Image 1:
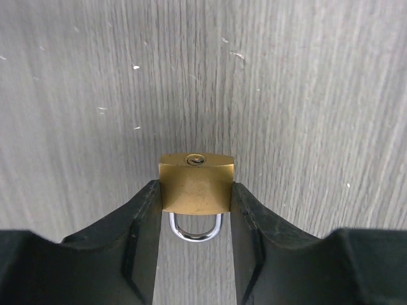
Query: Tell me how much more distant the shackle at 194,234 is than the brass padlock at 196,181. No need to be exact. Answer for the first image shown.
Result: 4 cm
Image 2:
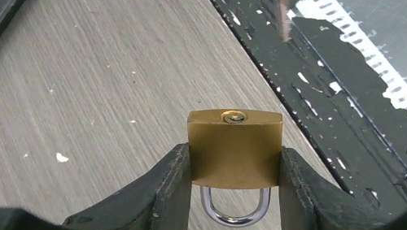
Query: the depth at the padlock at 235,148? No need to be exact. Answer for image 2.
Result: 13 cm
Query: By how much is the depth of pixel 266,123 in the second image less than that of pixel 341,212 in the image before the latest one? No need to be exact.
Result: 4 cm
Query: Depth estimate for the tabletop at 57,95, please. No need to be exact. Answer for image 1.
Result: 16 cm
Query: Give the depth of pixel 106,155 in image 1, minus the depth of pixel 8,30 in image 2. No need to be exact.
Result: -17 cm
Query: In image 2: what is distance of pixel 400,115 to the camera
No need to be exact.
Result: 32 cm
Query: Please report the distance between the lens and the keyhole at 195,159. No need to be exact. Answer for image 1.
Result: 13 cm
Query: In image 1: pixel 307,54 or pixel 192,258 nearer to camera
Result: pixel 307,54
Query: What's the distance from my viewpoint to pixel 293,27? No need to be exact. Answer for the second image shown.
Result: 37 cm
